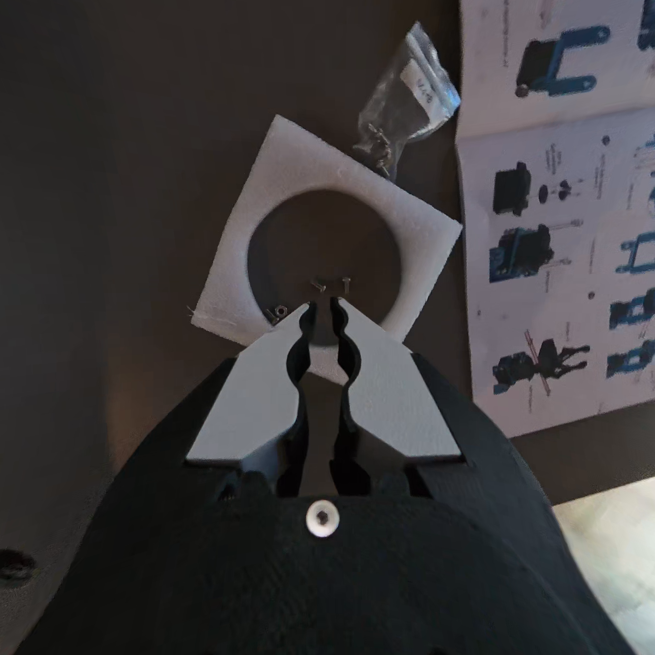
Which is farther from the spot the photo was taken from, pixel (616, 552) or the instruction sheet at (567, 219)?
A: pixel (616, 552)
B: the instruction sheet at (567, 219)
=> A: pixel (616, 552)
Work out how far pixel (232, 224) is from the camera's viewpoint.
A: 0.521 meters
B: 0.274 meters
C: 0.144 meters
=> C: 0.144 meters
If I'm looking through this camera, how far away is pixel (615, 29)?
A: 0.146 meters
B: 0.079 meters
C: 0.270 meters
D: 0.043 meters
=> A: 0.146 meters
how far between pixel (261, 403) and pixel (577, 156)
A: 0.232 meters
B: 0.113 meters
=> A: 0.232 meters
How far from pixel (616, 552) is the instruction sheet at (567, 219)?
A: 1.786 meters
B: 3.028 meters
=> B: 3.028 meters
How far is it from pixel (232, 224) over to pixel (156, 416)?
A: 0.028 meters
B: 0.047 meters
C: 0.126 meters
D: 0.077 meters
=> C: 0.126 meters
